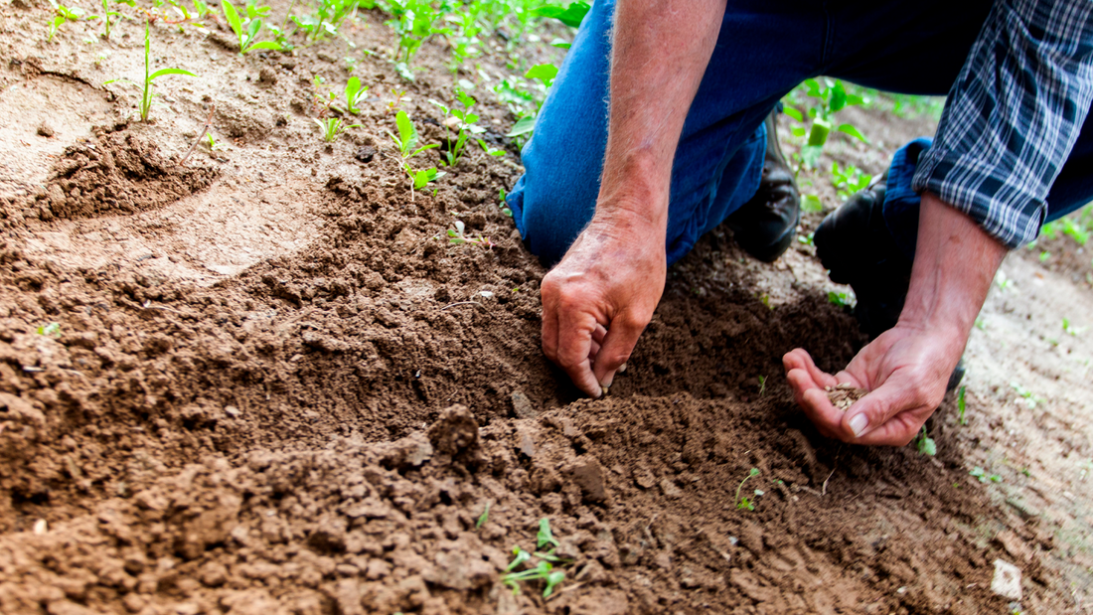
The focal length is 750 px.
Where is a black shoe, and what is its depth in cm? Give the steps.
Position in the image: (869, 262)
Endpoints: (843, 204), (946, 388)
Apparent size = sqrt((946 - 843)^2 + (388 - 204)^2) = 211 px
True size: about 19.0 cm
Depth = focal length * true size / apparent size = 750 * 19.0 / 211 = 67.5 cm
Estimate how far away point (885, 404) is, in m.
0.476
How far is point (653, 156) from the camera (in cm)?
48.5
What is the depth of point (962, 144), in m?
0.531
